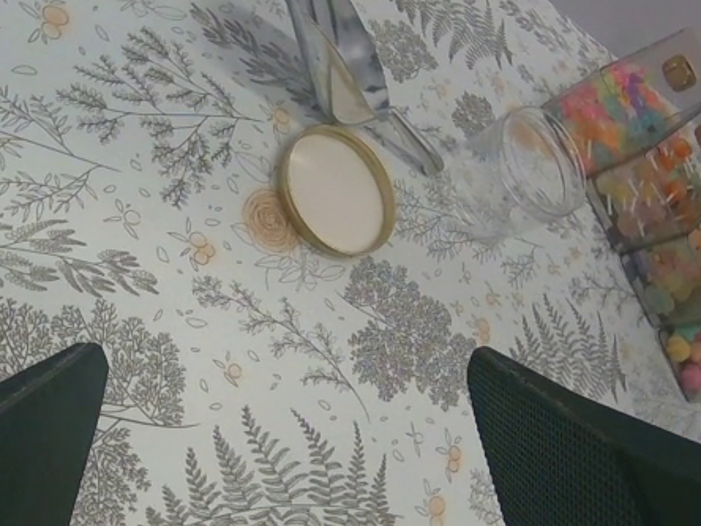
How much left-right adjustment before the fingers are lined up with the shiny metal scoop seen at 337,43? The arm's lateral step to align the jaws with the shiny metal scoop seen at 337,43 is 1.1 in to the right.
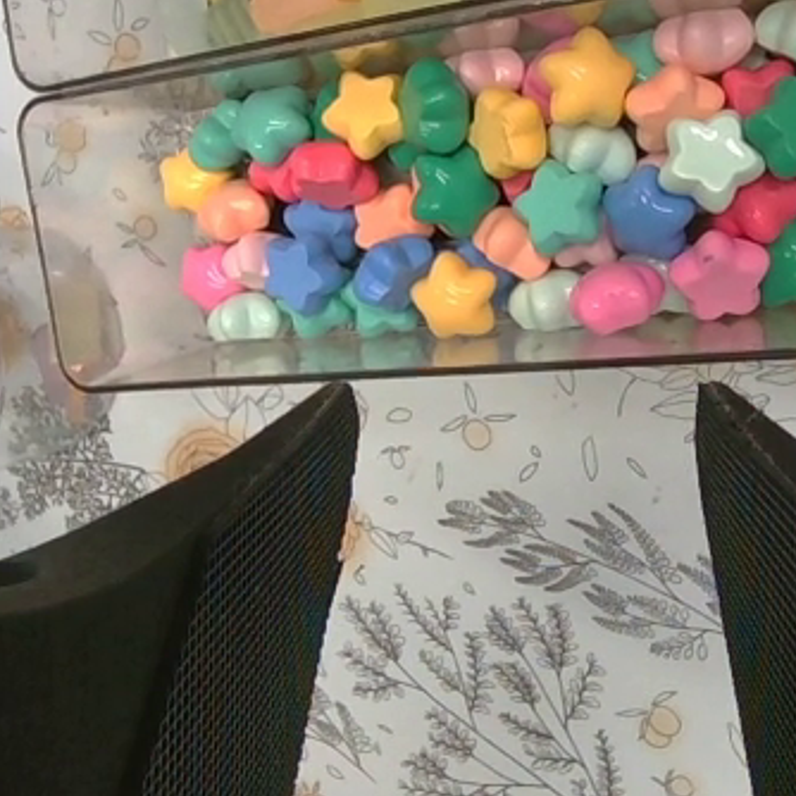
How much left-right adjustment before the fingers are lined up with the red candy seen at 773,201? The arm's lateral step to align the jaws with the red candy seen at 773,201 is 2.3 in to the right.
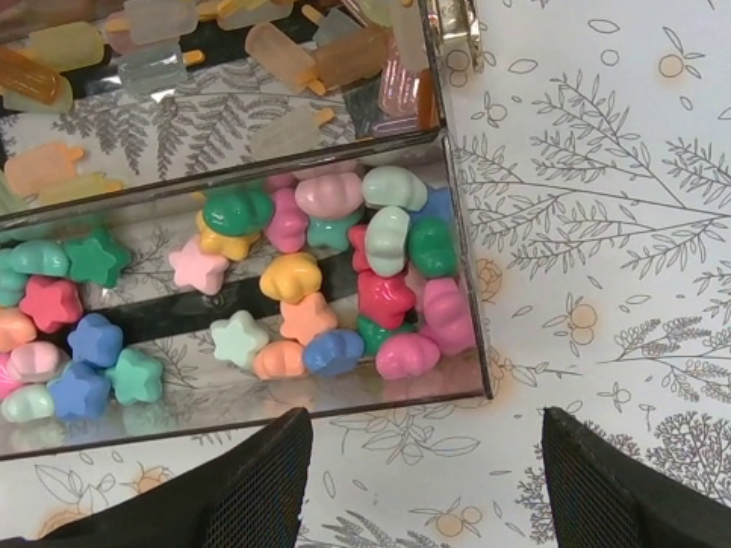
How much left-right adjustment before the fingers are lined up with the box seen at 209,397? The arm's lateral step to align the jaws with the box seen at 209,397 is 3.4 in to the left.
